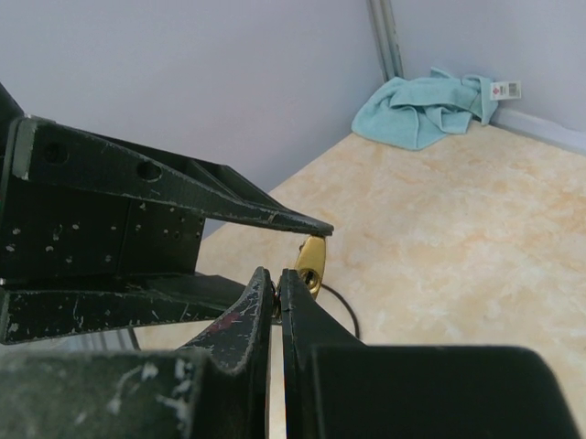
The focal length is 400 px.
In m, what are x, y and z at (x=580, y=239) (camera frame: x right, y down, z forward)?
(0.363, 0.025, 0.494)

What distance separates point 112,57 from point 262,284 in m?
0.599

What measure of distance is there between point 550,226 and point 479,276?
0.122 meters

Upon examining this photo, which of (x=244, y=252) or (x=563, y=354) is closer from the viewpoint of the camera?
(x=563, y=354)

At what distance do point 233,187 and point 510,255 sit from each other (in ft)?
1.463

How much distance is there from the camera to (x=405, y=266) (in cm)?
56.0

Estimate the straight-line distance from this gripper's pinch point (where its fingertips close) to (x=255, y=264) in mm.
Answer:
524

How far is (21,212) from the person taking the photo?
0.474 feet

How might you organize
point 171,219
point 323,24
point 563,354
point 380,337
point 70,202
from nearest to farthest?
point 70,202, point 171,219, point 563,354, point 380,337, point 323,24

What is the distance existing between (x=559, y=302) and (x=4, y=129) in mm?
539

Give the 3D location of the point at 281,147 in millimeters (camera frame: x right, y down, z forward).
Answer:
(-24, -148, 820)

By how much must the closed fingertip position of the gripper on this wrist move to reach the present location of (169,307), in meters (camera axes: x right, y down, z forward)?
(-0.048, 0.016, 0.017)

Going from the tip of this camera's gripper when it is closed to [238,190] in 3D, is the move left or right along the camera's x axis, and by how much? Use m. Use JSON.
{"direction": "left", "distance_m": 0.024}

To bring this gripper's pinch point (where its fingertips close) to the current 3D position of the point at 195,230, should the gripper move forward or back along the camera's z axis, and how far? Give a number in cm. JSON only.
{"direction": "forward", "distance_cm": 6.6}

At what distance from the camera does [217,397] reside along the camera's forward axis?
0.040 m

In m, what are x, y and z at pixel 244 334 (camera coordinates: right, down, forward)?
(-0.010, 0.025, 0.085)

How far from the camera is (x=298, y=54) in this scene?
29.45 inches

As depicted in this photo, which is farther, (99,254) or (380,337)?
(380,337)

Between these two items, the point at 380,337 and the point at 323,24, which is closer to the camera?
the point at 380,337

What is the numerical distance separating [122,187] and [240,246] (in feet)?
1.845

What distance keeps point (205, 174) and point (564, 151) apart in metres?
0.621

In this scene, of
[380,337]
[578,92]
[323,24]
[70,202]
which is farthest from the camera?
[323,24]

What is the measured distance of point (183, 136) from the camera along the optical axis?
70.0 cm

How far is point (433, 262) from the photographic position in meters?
0.547

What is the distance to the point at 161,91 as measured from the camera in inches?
25.55

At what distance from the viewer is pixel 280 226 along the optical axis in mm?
170

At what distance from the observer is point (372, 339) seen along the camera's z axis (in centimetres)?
50.0
